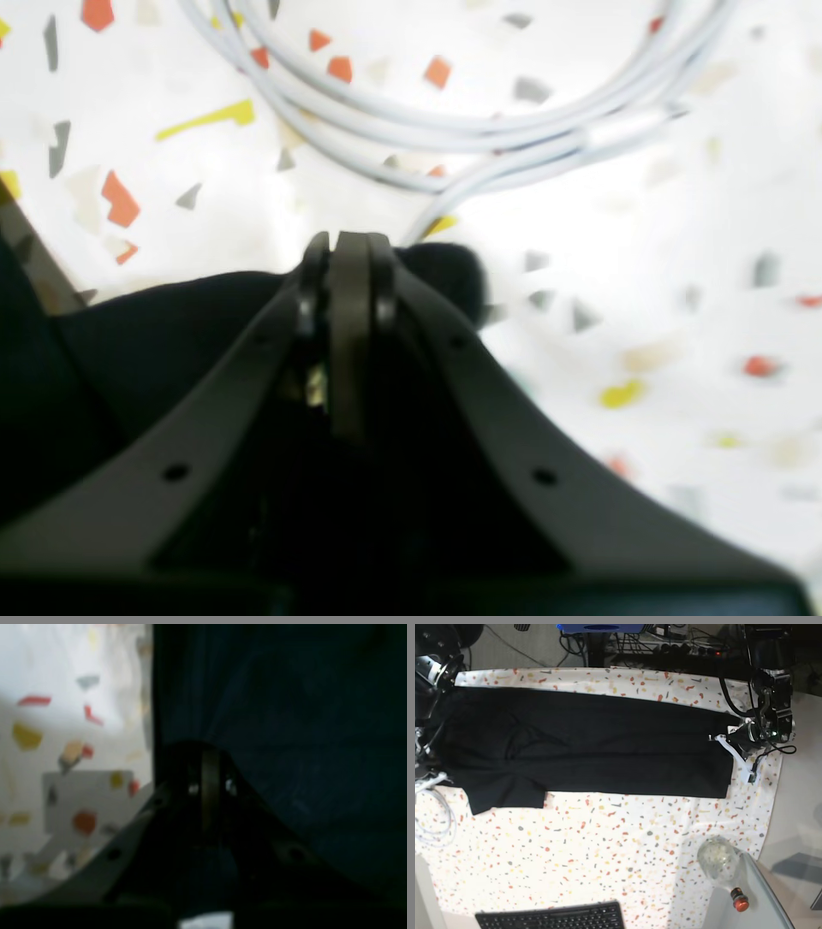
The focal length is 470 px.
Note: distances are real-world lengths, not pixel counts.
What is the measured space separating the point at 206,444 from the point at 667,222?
13.2 centimetres

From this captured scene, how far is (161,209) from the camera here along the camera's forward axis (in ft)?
0.41

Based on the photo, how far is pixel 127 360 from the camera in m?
0.11

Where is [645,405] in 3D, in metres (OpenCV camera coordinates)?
(0.064, 0.027, 0.138)

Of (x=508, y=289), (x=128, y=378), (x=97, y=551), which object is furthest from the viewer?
(x=508, y=289)

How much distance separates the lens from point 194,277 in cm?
12.6

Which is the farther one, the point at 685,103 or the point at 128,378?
the point at 685,103

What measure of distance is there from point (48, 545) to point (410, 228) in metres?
0.11

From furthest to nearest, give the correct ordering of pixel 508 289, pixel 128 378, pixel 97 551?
pixel 508 289, pixel 128 378, pixel 97 551

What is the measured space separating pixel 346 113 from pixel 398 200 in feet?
0.09

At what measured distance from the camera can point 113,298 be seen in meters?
0.12

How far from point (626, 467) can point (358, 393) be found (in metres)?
0.08

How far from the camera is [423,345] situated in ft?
0.29

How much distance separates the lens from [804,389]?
0.14 meters

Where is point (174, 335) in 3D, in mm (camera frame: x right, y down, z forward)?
(-61, 7, 116)

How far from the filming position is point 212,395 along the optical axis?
0.07 m

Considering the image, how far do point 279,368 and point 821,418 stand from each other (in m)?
0.15

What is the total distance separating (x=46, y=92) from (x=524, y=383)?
0.16 metres

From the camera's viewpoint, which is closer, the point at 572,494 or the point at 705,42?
the point at 572,494

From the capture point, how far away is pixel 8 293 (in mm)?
118

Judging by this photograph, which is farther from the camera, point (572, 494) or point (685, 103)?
point (685, 103)

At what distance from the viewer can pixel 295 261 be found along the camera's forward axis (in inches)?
5.06

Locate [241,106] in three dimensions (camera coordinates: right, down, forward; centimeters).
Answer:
(-4.8, -5.7, 12.7)
